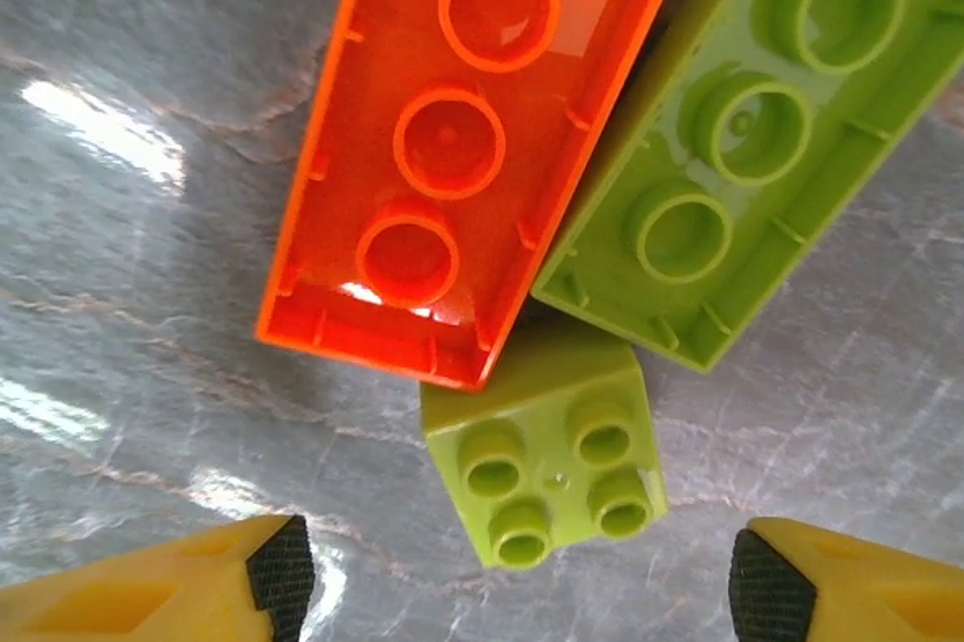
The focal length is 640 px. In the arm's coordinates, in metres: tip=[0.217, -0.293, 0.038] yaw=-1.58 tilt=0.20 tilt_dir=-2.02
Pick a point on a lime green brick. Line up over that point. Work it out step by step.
Lime green brick: pixel (547, 462)
Going straight down, the gripper lands at: (517, 534)
Gap right in the image ≈ 0.006 m
Gap up in the image ≈ 0.011 m
Image right, in the arm's axes = (cos(yaw), sin(yaw)) = (cos(-1.58), sin(-1.58)) = (-0.009, -1.000)
Image up, in the arm's axes = (-sin(yaw), cos(yaw)) = (1.000, -0.009)
Move = gap right · image right + gap up · image up = 0.006 · (-0.009, -1.000) + 0.011 · (1.000, -0.009) = (0.011, -0.006) m
New position = tip + move = (0.217, -0.293) + (0.011, -0.006) = (0.228, -0.299) m
Distance to move = √(0.011² + (-0.006)²) = 0.013 m
Lined up already (within 0.02 m)? 0.013 < 0.02, so yes
